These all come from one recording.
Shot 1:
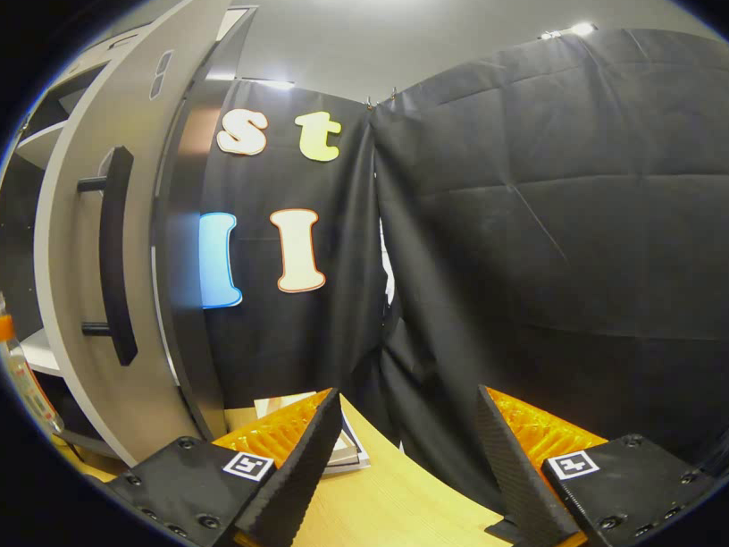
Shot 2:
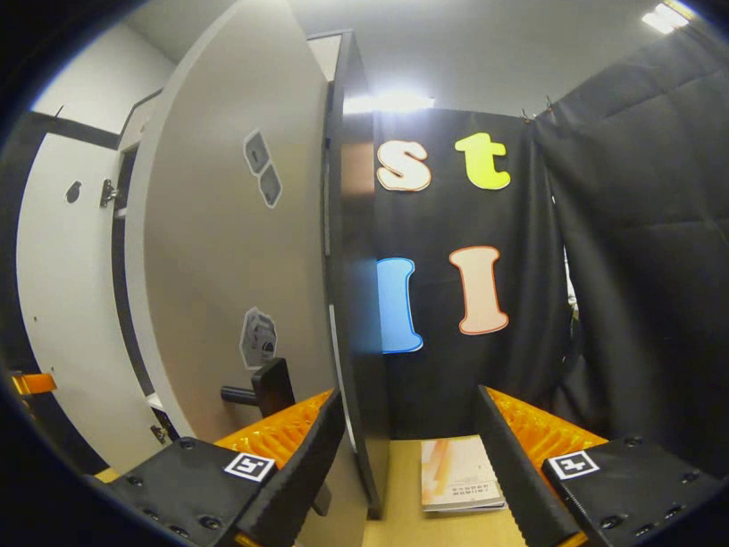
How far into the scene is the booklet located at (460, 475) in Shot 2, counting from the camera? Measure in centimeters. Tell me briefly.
Its depth is about 45.5 cm.
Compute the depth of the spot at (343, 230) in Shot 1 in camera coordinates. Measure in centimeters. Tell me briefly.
It's roughly 108.0 cm from the lens.
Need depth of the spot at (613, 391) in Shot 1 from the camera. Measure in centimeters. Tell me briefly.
Depth: 39.4 cm.
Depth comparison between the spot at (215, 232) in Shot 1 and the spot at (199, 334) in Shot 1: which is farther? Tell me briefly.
The spot at (215, 232) in Shot 1 is deeper.
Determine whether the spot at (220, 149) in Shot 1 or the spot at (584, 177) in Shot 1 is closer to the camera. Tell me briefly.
That would be the spot at (584, 177) in Shot 1.
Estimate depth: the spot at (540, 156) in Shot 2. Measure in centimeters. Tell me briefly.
Its depth is about 88.6 cm.
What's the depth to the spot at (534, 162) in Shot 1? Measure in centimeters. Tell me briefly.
Maybe 54.7 cm.
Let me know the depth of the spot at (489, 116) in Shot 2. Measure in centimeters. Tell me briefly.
Estimated at 96.1 cm.
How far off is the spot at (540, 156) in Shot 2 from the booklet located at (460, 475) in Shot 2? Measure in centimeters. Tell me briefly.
My estimate is 124.5 cm.
